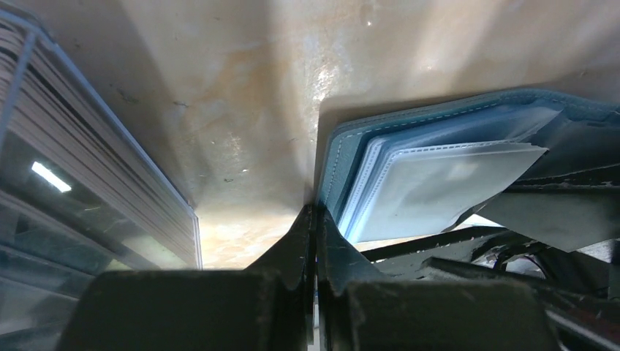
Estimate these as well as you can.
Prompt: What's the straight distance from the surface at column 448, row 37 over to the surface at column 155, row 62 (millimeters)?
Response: 70

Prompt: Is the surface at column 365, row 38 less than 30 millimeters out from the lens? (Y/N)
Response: N

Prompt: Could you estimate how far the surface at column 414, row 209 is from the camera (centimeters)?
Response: 13.7

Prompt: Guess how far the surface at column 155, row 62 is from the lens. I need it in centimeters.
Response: 6.6

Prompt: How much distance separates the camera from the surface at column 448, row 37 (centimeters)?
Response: 7.9

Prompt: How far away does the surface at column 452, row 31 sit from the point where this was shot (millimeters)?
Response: 78

